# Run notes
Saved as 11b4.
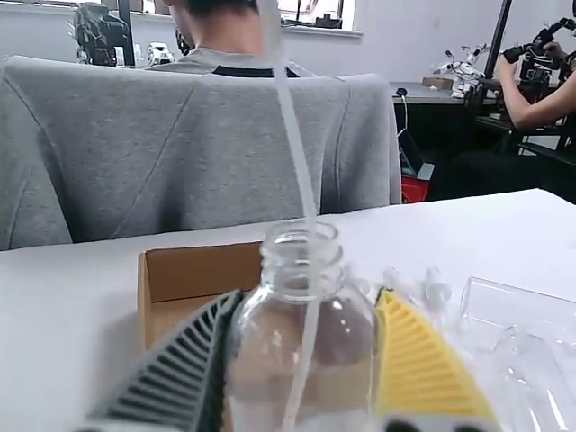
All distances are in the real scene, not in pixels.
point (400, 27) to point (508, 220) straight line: 276.9cm
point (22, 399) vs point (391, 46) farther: point (391, 46)
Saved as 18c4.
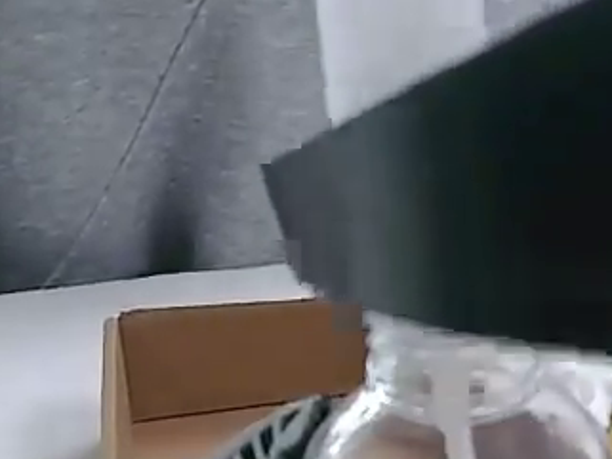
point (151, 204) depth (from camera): 53.2cm
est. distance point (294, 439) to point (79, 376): 34.3cm
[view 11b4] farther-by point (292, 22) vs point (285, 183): 228.8cm
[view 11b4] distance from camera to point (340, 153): 62.5cm
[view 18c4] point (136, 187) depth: 52.4cm
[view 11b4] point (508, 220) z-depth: 61.1cm
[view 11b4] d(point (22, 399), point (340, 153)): 48.7cm
